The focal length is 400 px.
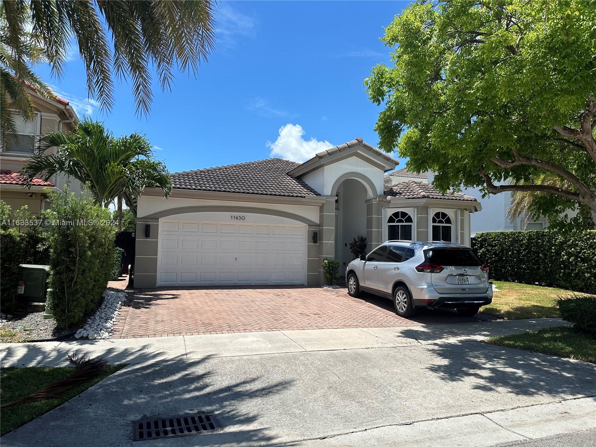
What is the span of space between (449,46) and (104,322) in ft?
30.3

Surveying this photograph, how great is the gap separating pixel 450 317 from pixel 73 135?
11962mm

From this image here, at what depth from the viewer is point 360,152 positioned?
663 inches

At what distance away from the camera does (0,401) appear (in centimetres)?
438

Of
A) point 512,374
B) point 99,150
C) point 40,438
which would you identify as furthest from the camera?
point 99,150

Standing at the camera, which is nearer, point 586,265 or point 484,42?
point 484,42

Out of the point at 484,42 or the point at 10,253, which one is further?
the point at 10,253

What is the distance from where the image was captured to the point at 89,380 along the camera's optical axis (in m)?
5.22

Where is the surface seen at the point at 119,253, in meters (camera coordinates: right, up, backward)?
(-7.96, -1.36, -17.86)

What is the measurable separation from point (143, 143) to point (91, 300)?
20.0ft

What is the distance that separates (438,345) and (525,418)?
123 inches

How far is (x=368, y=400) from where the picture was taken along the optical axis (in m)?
4.89

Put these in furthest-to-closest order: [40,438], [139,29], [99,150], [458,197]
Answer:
[458,197] > [99,150] > [139,29] > [40,438]

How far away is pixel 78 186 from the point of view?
66.1 feet

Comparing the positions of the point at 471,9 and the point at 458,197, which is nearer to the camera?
the point at 471,9

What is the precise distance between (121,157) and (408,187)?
1192 centimetres

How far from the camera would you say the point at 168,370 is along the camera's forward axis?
5746mm

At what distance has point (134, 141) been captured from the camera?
12.6 meters

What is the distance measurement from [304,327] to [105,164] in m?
7.84

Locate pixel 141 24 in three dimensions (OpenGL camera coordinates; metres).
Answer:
(-2.83, 3.58, -7.21)

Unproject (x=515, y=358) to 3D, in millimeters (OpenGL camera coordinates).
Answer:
(3655, -2271, -6723)

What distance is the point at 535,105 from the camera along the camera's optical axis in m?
6.91

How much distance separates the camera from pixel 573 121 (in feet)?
29.5
